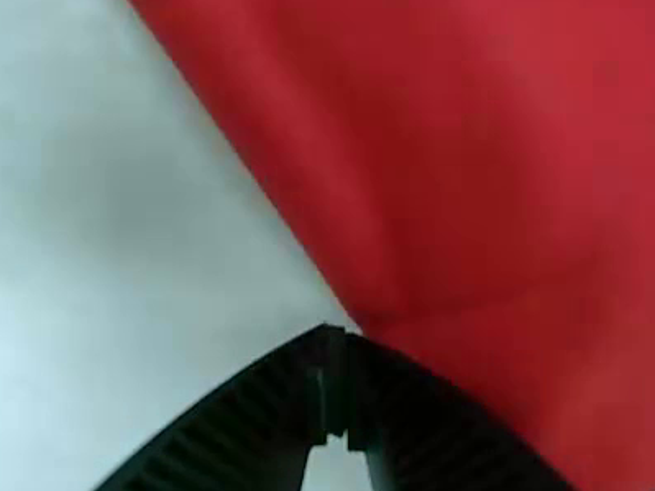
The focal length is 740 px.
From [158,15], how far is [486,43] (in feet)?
0.17

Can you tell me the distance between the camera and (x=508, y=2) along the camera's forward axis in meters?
0.11

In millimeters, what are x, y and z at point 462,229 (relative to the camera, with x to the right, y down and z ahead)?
(24, -3, 130)

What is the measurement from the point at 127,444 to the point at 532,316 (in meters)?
0.10

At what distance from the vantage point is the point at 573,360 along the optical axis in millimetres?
137

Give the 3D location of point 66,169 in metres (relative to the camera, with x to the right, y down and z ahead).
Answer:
(-0.046, -0.013, 0.136)

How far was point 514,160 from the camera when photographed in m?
0.12

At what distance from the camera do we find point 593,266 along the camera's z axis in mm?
131

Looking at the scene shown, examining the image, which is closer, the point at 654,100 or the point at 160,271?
the point at 654,100

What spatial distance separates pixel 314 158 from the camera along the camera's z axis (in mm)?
125

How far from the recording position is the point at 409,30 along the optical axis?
0.366 feet

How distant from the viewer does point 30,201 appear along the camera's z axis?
140 mm

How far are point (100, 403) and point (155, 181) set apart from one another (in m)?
0.06

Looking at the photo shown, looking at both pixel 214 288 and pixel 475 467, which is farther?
pixel 214 288

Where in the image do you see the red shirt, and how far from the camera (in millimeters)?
(547, 146), 118 millimeters

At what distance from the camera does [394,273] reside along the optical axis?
0.447 feet

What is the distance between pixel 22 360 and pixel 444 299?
9.1 cm

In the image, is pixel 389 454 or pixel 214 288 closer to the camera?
pixel 389 454
